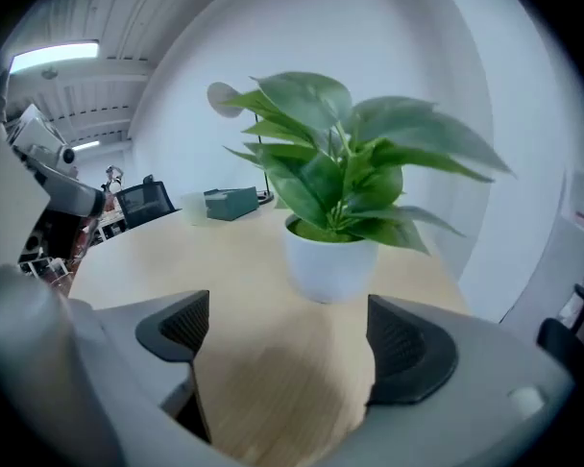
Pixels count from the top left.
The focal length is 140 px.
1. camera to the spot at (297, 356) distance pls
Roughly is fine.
Its depth is about 10 centimeters.
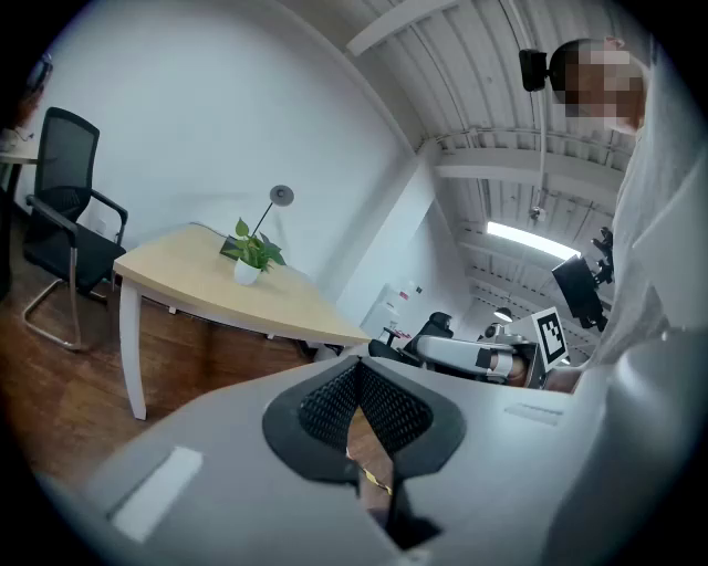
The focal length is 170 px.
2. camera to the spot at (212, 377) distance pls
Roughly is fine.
Its depth is about 81 centimeters.
